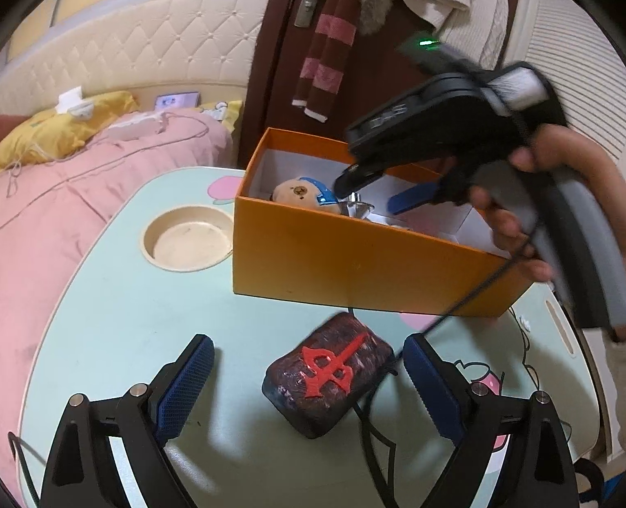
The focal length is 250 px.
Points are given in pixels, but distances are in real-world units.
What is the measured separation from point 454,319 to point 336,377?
135 mm

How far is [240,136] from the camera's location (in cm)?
73.9

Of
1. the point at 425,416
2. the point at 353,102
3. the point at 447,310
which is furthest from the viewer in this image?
the point at 353,102

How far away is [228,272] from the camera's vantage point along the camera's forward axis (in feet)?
0.52

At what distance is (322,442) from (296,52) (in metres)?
0.83

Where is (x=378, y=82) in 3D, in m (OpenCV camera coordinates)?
(0.203, -0.534, 0.628)

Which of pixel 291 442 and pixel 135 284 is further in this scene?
pixel 135 284

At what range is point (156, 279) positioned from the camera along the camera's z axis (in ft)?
0.45

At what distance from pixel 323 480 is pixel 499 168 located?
0.18 m

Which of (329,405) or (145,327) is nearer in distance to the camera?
(329,405)

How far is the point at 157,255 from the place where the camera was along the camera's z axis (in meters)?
0.15

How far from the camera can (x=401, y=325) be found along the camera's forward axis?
0.16 meters

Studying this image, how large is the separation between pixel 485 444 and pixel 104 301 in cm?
19.0

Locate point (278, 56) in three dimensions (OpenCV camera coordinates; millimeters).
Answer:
(-97, -592, 572)

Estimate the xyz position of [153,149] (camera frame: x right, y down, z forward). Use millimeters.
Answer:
(-319, -216, 399)

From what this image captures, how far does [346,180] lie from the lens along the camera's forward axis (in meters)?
0.18

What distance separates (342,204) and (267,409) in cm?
16.3

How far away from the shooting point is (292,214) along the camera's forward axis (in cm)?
11.2

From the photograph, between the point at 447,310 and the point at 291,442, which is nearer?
the point at 291,442

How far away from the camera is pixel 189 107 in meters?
0.61

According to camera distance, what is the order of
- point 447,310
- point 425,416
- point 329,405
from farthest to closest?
point 447,310, point 425,416, point 329,405

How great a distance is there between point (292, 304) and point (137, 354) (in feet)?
0.32

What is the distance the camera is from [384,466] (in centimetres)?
8.6
